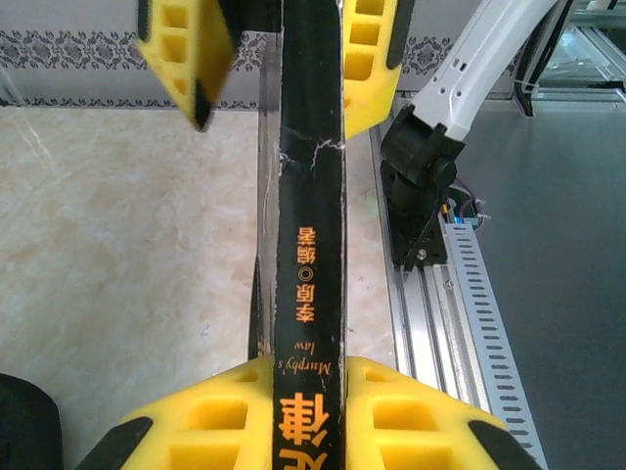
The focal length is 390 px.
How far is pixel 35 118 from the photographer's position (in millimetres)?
698

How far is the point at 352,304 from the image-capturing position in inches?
18.24

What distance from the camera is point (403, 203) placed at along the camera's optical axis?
516 mm

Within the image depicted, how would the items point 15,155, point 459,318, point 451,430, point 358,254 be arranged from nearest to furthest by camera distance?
point 451,430 → point 459,318 → point 358,254 → point 15,155

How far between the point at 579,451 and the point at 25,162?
0.834m

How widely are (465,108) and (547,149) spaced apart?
1.120 feet

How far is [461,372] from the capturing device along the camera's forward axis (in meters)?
0.411

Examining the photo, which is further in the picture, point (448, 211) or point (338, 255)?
point (448, 211)

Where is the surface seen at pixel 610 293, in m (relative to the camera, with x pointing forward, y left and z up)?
(0.472, -0.378, -0.068)

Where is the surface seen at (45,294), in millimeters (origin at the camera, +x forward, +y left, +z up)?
(469, 322, -69)

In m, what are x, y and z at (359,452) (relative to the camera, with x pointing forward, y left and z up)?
(0.056, -0.008, -0.031)

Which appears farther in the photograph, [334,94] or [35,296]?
[35,296]

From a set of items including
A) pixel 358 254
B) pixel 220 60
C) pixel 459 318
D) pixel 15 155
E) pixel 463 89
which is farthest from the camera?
pixel 15 155

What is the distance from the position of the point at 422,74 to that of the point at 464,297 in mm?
461

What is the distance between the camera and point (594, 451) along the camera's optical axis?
366 mm

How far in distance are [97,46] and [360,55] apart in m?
0.747

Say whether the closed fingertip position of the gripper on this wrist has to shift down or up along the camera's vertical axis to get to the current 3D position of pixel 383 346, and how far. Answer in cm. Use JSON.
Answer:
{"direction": "down", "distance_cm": 8.6}

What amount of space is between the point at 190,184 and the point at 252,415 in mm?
563

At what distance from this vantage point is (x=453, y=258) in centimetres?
50.4

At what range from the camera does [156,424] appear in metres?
0.062

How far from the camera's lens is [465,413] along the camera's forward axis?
0.216 feet

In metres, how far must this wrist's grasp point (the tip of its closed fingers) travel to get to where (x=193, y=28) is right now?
0.135

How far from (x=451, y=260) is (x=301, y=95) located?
0.473 metres

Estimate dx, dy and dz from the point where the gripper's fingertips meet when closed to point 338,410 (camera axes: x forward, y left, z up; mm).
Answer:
(-27, -5, 4)

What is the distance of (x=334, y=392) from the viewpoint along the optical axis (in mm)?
67

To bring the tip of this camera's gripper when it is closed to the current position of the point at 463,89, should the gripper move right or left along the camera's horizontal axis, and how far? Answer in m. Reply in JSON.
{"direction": "right", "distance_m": 0.161}

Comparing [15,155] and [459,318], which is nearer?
[459,318]
